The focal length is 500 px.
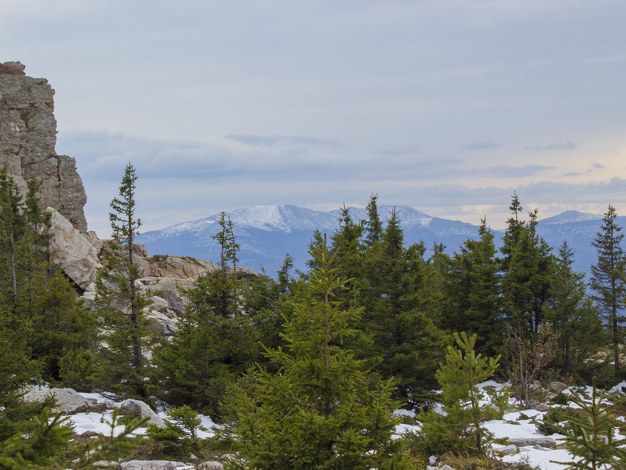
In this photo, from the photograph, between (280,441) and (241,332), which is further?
(241,332)

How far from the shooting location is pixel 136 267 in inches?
1022

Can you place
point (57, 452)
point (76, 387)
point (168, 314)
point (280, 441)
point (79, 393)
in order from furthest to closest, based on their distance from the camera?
point (168, 314) → point (76, 387) → point (79, 393) → point (280, 441) → point (57, 452)

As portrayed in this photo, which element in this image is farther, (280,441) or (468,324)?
(468,324)

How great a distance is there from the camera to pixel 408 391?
2517cm

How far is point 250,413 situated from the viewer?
800cm

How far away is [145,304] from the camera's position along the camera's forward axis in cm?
2572

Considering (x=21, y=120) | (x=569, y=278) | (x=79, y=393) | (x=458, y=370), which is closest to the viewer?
(x=458, y=370)

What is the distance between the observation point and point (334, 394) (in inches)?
325

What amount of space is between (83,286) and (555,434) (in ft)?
151

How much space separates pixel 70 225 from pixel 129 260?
3409 cm

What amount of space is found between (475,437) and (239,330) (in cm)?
1254

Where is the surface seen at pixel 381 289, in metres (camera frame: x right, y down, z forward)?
(3.49, 2.83, 26.49)

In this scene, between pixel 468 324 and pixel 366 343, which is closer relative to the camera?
pixel 366 343

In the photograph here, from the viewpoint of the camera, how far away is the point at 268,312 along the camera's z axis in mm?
24689

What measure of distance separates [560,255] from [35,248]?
146 feet

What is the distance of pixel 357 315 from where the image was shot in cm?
916

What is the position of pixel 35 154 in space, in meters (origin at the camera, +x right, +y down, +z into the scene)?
(-39.34, -11.41, 67.79)

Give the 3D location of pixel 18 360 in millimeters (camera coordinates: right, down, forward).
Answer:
(-8462, 3617, 13924)

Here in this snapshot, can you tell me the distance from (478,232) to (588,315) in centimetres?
918

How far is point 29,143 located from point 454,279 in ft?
199

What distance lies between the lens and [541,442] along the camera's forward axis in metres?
17.0

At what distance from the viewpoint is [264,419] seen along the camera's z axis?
26.6 feet
